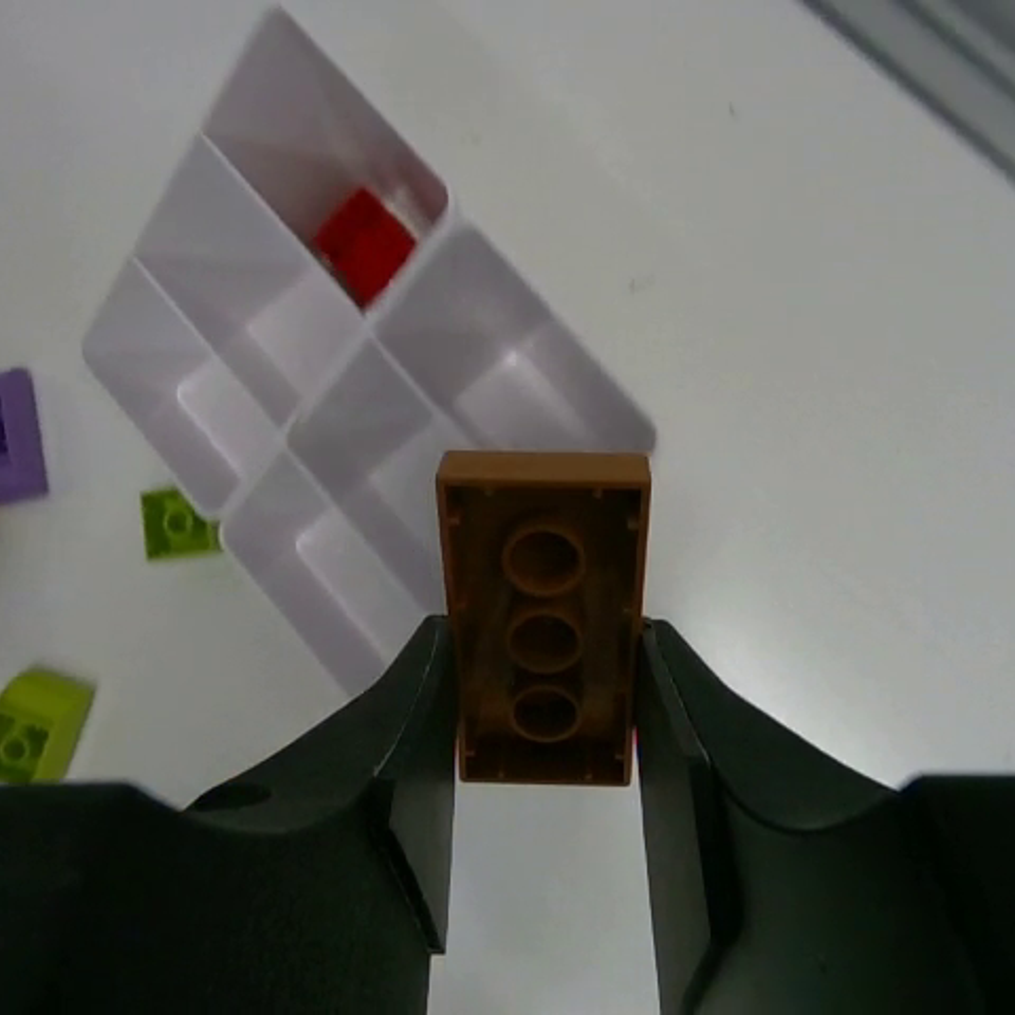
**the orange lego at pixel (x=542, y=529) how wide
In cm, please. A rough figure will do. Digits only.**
3

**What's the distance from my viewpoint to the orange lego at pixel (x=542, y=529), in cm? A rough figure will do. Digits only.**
13

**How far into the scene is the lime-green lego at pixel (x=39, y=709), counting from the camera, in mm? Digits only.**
369

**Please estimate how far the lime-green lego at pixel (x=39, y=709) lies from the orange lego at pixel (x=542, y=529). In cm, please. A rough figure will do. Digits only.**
35

